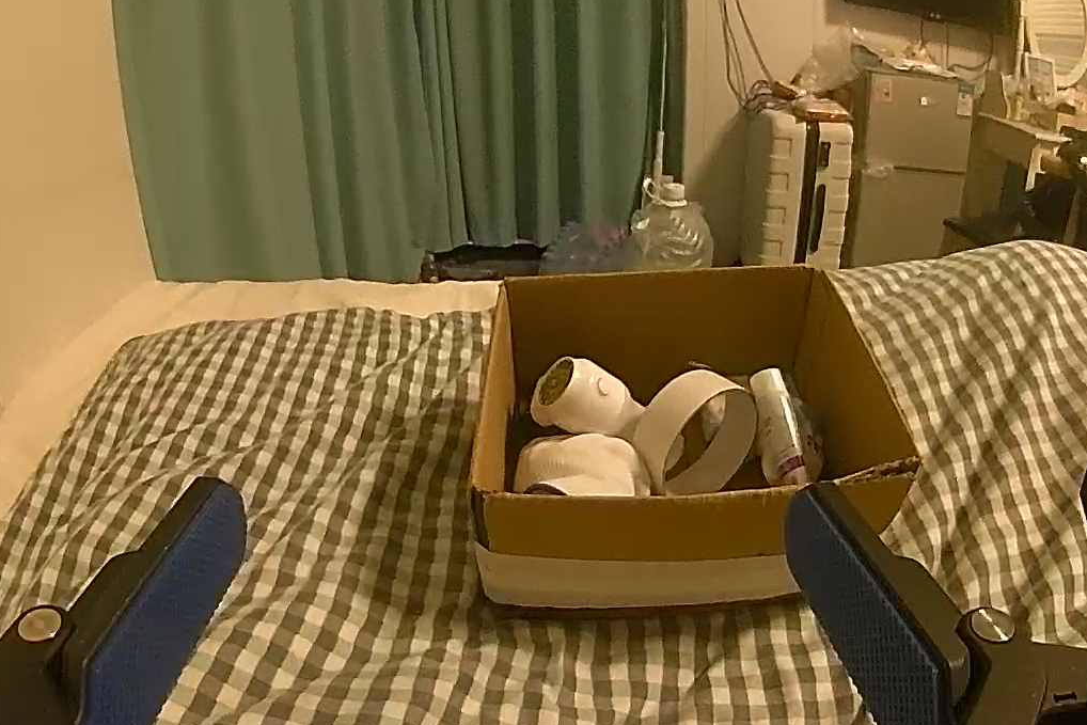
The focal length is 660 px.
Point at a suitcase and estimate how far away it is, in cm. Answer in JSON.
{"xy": [791, 199], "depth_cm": 181.8}
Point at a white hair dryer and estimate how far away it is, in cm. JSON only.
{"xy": [583, 396], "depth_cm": 36.8}
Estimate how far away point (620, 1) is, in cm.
210.0
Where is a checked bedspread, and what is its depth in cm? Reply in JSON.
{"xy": [348, 647], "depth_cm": 27.9}
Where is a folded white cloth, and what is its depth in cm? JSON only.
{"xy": [578, 466], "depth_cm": 34.8}
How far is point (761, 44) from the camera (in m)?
2.029
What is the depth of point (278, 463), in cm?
40.9
